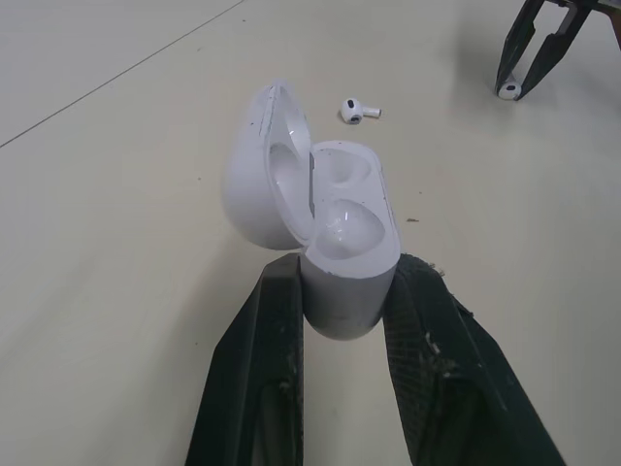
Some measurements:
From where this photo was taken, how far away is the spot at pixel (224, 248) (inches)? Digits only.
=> 7.1
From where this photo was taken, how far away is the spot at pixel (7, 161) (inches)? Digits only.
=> 7.7
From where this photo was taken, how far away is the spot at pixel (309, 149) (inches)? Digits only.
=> 4.0
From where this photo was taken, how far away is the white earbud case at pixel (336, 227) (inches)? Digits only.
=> 3.3
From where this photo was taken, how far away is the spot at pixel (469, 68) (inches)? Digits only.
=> 12.5
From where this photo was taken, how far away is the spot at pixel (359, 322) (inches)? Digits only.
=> 3.4
